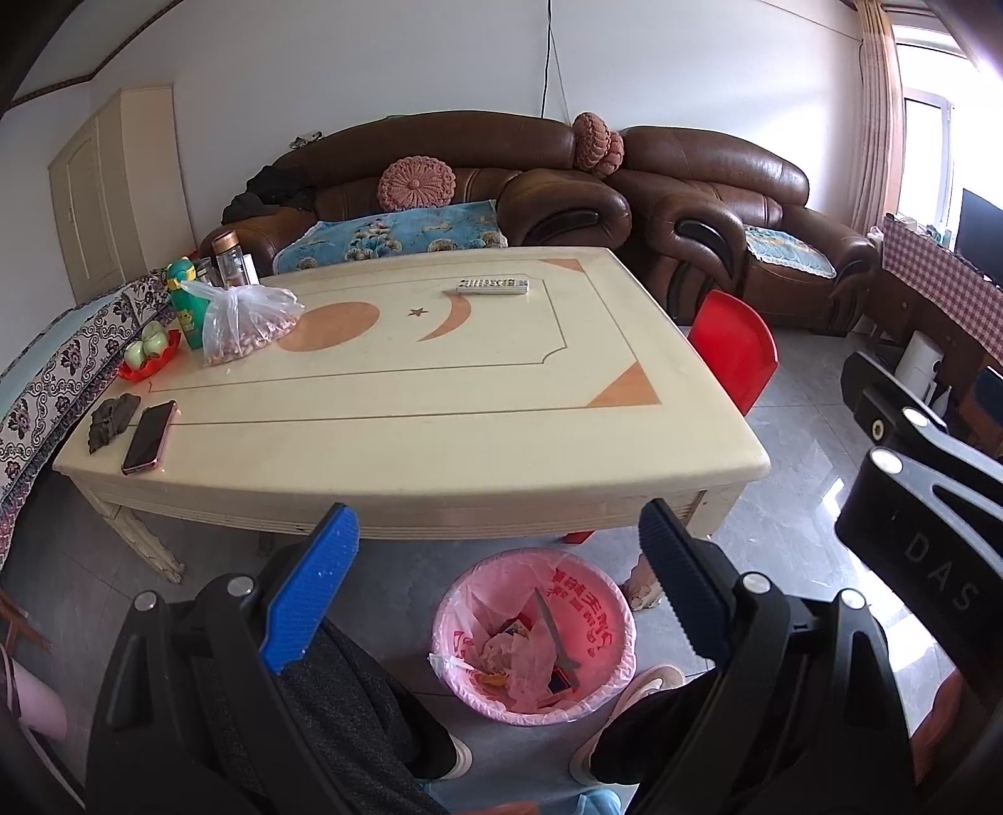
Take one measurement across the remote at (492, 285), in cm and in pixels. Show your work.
Physical size ≈ 14.1 cm
Opposite edges: (457, 285), (528, 285)
Size in pixels = 528 - 457 = 71 px
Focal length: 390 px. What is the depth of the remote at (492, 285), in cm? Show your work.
Distance = focal length * physical size / size in pixels = 390 * 14.1 / 71 = 77.5 cm
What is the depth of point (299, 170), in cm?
157.6
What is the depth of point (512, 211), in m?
1.316
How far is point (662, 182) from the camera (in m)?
1.419
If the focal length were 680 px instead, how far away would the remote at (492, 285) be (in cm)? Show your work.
Distance = focal length * physical size / size in pixels = 680 * 14.1 / 71 = 135.0 cm
